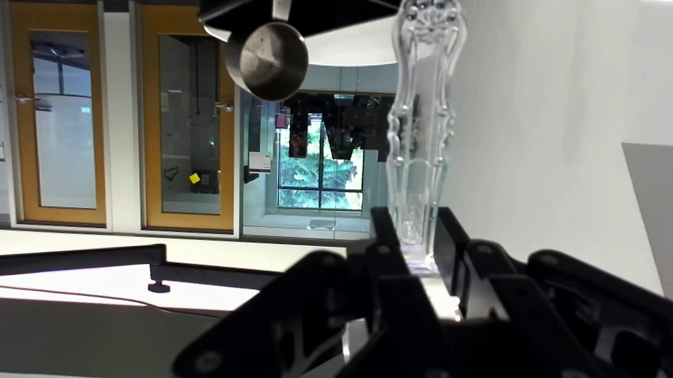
I'd like the distance from the camera to the spot at 638,45.
44 cm
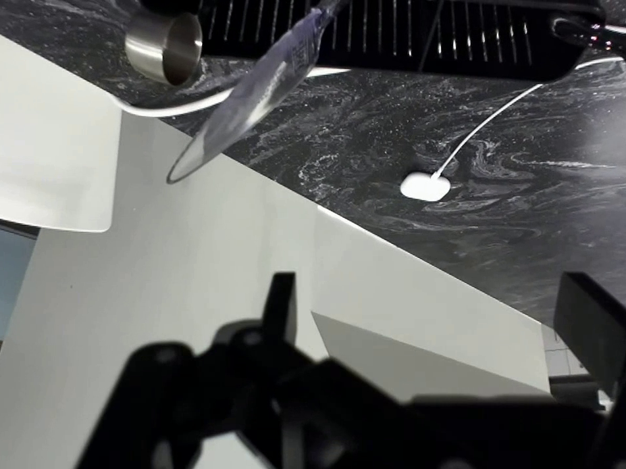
I'd like the distance from the camera to the spot at 383,83.
49 cm
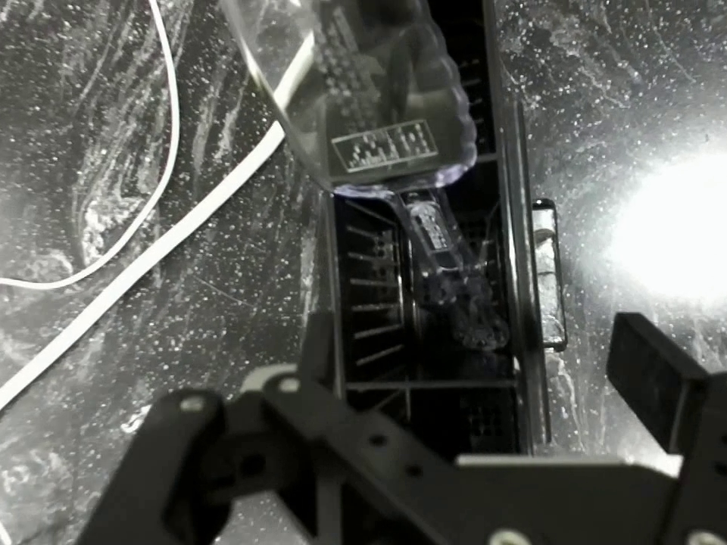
I'd like the distance from the camera to the spot at 706,368.
26 cm
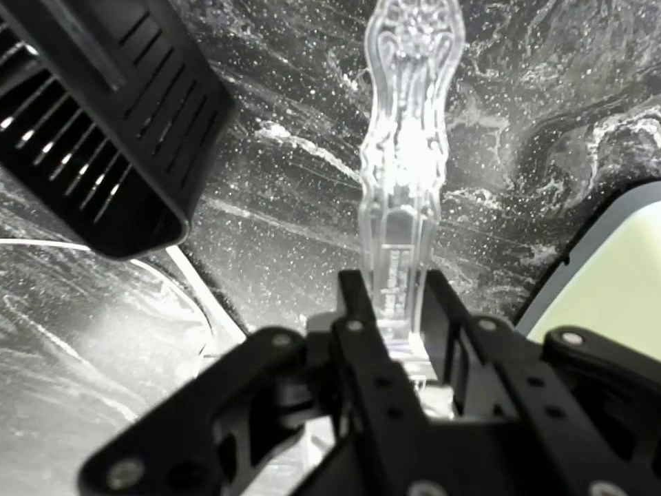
I'd like the distance from the camera to the spot at 387,281.
17 cm
